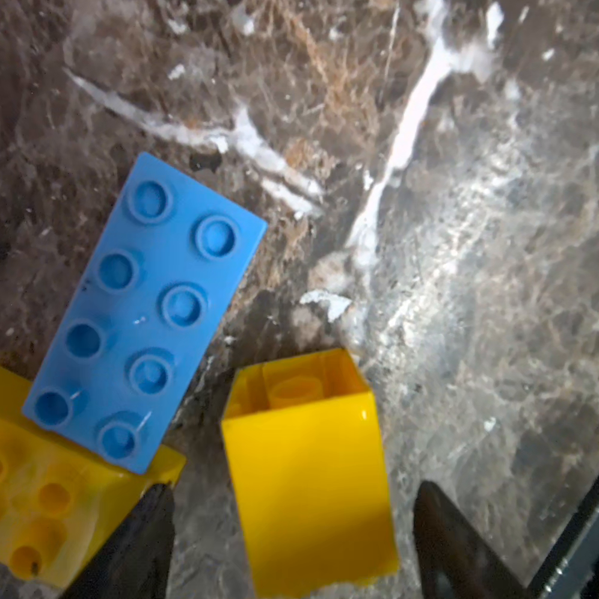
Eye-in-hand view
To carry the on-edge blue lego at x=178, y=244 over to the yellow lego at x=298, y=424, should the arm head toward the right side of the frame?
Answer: yes
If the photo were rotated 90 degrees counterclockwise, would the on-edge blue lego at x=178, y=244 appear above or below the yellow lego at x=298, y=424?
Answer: below
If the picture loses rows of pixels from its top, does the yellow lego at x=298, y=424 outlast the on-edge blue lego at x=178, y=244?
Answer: yes
